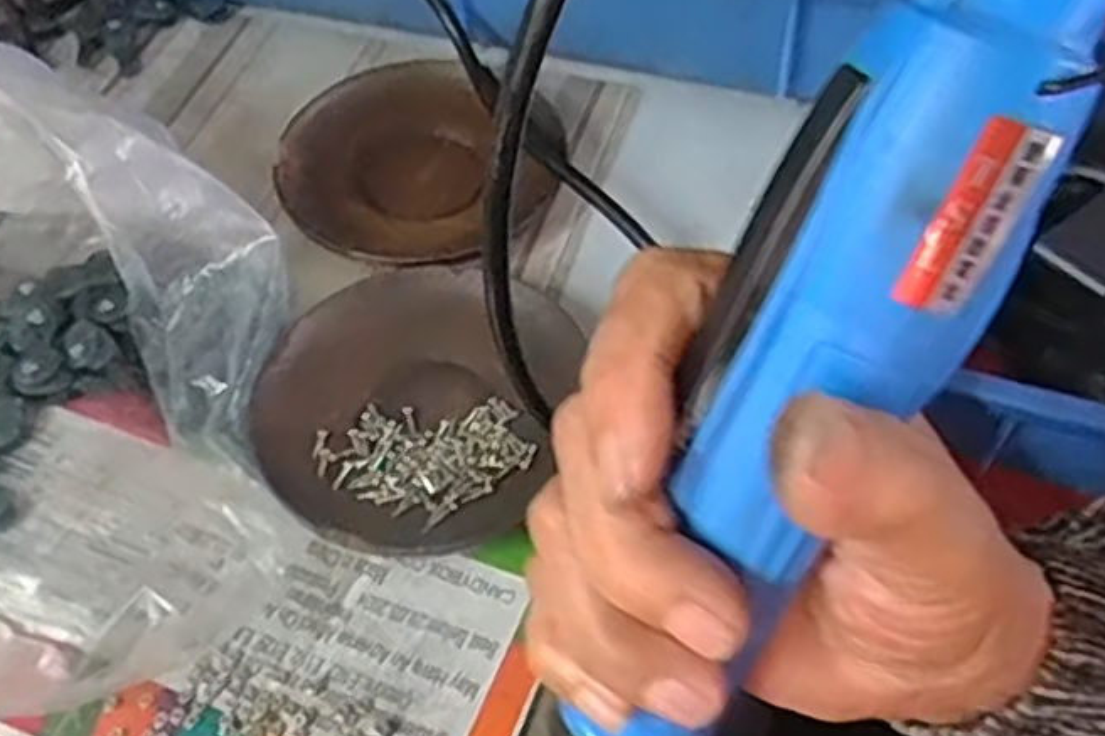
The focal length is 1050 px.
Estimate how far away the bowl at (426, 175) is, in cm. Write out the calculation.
Edges: (273, 181), (553, 181)
Actual size ≈ 11.7 cm
Size in the image = 553 − 273 = 280 px
Depth = focal length × actual size / size in the image = 1050 × 11.7 / 280 = 43.9 cm
